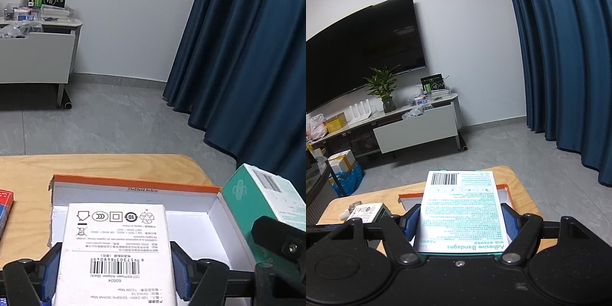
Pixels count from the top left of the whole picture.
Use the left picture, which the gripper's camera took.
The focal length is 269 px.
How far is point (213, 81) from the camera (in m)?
1.295
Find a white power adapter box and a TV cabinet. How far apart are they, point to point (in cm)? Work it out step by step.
White power adapter box: at (115, 251), depth ≈ 13.1 cm
TV cabinet: at (3, 61), depth ≈ 95.4 cm
Difference across the image ≈ 73.4 cm
Depth difference = 95.4 − 13.1 = 82.3 cm
Total distance = √(difference across the image² + depth difference²) = √(73.4² + 82.3²) = 110.3 cm
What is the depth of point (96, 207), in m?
0.153
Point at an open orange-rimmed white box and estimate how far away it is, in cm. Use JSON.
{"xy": [193, 219], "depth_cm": 35.7}
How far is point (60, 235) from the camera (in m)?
0.295
